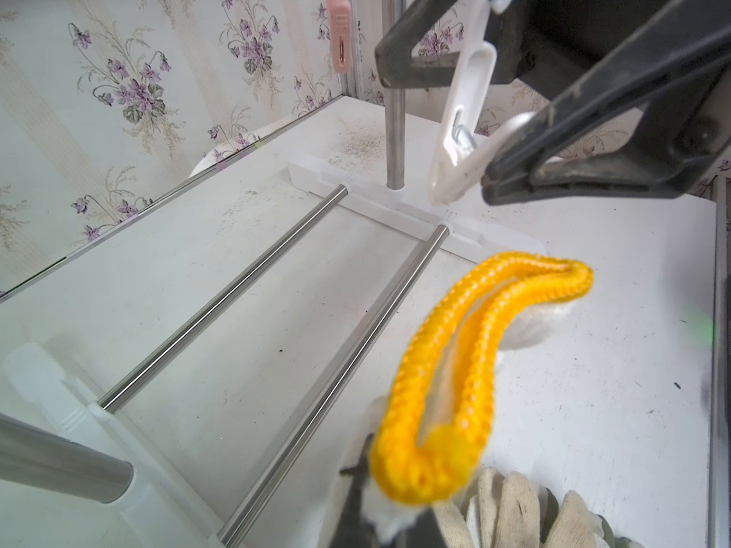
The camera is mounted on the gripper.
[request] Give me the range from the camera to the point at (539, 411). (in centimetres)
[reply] 28.1 cm
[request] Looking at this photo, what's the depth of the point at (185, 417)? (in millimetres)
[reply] 312 mm
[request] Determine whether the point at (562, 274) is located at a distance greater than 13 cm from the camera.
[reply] nope
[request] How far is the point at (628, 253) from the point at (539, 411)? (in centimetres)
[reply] 25.1 cm
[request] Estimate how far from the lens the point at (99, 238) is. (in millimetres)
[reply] 509 mm
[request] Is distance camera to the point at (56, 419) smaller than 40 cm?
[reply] yep
